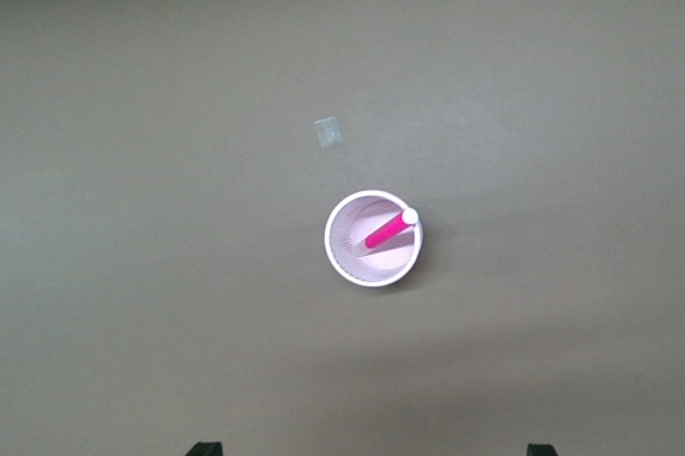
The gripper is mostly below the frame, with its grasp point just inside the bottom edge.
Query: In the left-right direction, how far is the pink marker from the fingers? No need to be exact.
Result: 8 mm right
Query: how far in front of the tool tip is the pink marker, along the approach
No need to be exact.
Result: around 308 mm
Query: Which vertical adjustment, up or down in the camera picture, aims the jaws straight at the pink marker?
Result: up
